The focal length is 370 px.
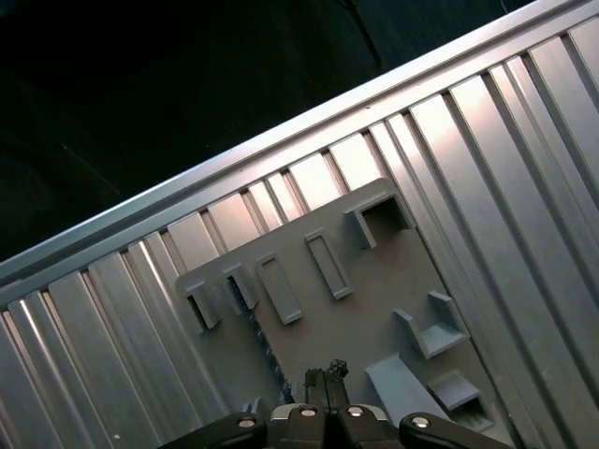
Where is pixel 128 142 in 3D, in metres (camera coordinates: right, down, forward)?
(-0.522, -0.268, 1.135)

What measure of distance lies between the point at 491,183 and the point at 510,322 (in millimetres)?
124

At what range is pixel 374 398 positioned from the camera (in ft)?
1.045

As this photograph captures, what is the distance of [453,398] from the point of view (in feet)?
0.935

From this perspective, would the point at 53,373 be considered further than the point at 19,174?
No

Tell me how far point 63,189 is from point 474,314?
47.84 inches

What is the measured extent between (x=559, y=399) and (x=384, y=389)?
0.178 m

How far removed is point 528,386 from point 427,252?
14.9 centimetres

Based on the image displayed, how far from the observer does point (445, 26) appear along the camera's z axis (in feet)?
3.722

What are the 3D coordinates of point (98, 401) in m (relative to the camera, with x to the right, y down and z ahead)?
(-0.176, 0.152, 0.323)

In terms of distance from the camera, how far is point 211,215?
0.330m

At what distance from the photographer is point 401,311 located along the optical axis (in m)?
0.306

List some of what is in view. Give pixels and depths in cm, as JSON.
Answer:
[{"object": "floor", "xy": [141, 84], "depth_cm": 114.0}]

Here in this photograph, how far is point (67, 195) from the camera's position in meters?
1.136

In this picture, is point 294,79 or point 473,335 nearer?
point 473,335

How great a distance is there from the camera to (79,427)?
323mm

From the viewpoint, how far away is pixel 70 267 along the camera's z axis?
326mm
